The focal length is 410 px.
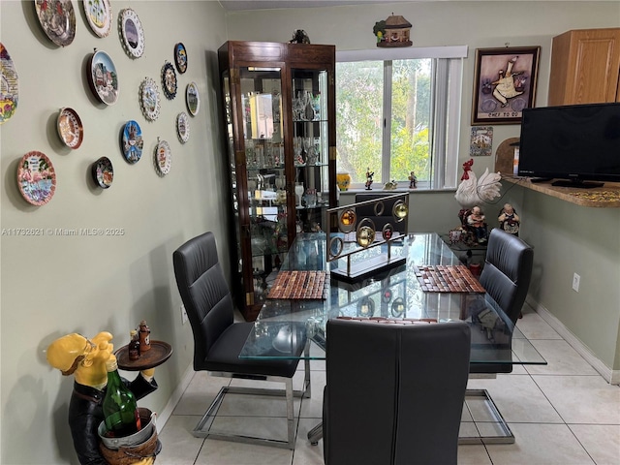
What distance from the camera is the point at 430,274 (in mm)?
2014

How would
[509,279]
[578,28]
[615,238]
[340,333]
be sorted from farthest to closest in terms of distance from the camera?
[578,28], [615,238], [509,279], [340,333]

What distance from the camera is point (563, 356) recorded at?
8.55 ft

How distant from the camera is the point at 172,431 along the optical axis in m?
2.06

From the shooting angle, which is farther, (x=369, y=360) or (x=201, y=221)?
(x=201, y=221)

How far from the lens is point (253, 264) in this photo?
10.4ft

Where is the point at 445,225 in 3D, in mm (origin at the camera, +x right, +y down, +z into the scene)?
(1181, -63, 3596)

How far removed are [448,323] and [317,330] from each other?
602 millimetres

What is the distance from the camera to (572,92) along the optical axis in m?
2.98

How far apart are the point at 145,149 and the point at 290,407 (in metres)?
1.38

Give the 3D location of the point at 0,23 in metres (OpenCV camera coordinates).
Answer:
(-0.82, -0.55, 1.09)

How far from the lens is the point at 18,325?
1.17 meters

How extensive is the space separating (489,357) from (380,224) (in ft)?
5.49

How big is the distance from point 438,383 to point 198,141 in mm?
2111

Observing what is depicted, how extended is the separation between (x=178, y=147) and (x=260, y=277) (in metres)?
1.27

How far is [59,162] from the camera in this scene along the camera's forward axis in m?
1.33

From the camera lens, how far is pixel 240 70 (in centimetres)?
285

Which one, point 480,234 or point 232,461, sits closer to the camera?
point 232,461

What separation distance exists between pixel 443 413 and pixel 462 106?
2816 millimetres

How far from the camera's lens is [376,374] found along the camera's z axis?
115 cm

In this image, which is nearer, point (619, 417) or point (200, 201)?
point (619, 417)

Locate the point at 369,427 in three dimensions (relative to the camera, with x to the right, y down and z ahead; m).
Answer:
(0.18, 0.58, 1.22)

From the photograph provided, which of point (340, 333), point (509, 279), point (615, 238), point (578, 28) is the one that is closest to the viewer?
point (340, 333)
